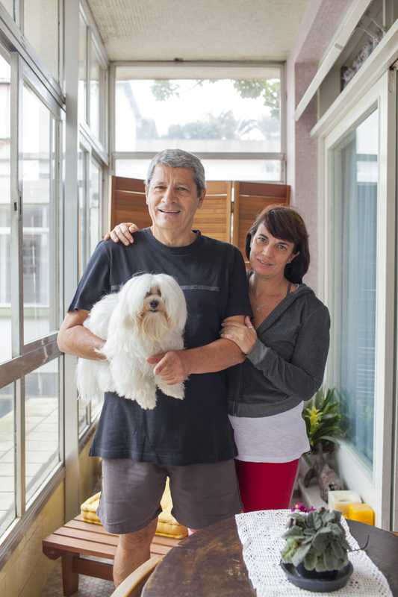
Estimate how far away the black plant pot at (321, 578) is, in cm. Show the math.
Edge pixels: (282, 569), (353, 569)
Physical span ≈ 13.8 cm
Span in the image = 353 - 282 = 71 px
Focal length ≈ 560 px
Distance = focal length × physical span / span in the image = 560 × 13.8 / 71 = 108.8 cm
